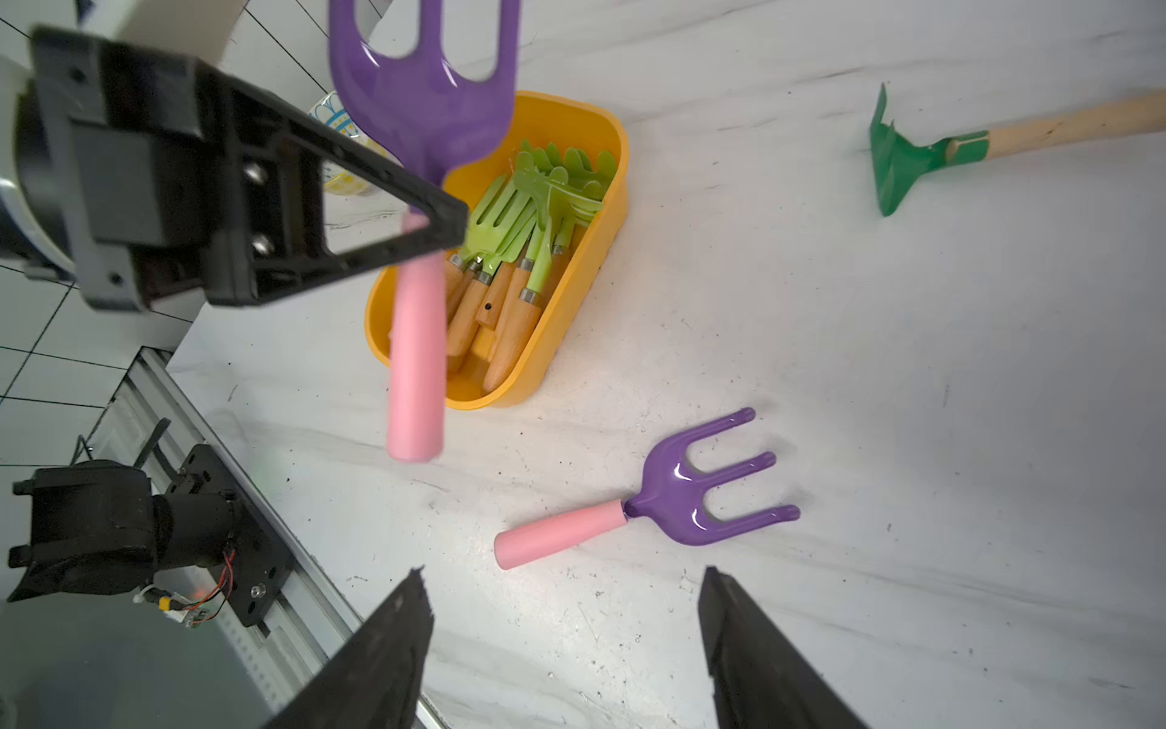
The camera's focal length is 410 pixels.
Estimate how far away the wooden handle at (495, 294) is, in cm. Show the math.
Real span ≈ 5.6 cm
Endpoints: (483, 325), (509, 262)
Span in pixels = √((509 − 483)² + (325 − 262)²) = 68 px
Distance from the camera = focal length × real span ÷ span in pixels = 410 × 5.6 ÷ 68 = 33.8 cm
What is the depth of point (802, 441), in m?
0.277
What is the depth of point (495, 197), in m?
0.377
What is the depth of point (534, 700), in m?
0.292
